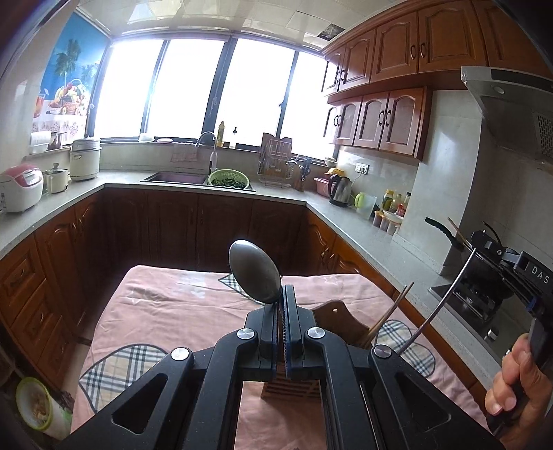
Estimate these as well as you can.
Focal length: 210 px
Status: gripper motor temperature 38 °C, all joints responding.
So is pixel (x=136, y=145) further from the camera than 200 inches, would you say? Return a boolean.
false

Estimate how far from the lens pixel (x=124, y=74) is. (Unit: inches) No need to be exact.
54

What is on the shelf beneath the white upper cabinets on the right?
The upper cabinets on the right are reddish-brown wood, not white, and below them is a countertop holding items such as jars and bottles.

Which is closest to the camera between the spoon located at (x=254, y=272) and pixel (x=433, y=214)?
spoon located at (x=254, y=272)

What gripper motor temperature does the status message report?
The status message reports a gripper motor temperature of 38 °C.

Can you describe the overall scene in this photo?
This is a kitchen with dark reddish-brown wooden cabinets, a long countertop around the walls and large bright windows above the sink. In the foreground is a table with a pink cloth that has checked patches, with a utensil holder on it. Black mechanical arms reach in from the bottom and the right, and a hand is visible at the right edge.

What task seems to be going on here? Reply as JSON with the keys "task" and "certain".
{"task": "handling a utensil at a holder on the table with a gripper", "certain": false}

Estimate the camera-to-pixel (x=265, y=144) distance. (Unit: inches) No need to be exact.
68

